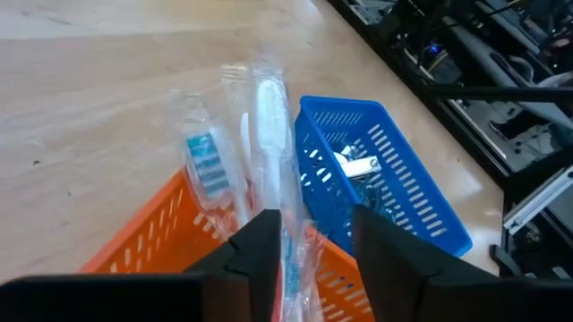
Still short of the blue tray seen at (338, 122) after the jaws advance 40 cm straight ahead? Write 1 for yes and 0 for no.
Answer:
0
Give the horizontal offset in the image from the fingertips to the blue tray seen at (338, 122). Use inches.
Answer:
Right 1.4 in.
